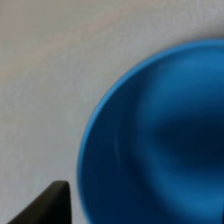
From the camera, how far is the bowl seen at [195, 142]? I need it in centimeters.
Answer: 19 cm.
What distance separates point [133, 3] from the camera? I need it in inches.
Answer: 7 in.
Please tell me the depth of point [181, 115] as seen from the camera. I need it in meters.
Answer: 0.19 m.
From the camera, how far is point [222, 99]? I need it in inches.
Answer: 7 in.
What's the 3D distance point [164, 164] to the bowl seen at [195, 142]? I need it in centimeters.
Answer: 2 cm.
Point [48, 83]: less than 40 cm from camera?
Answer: Yes.
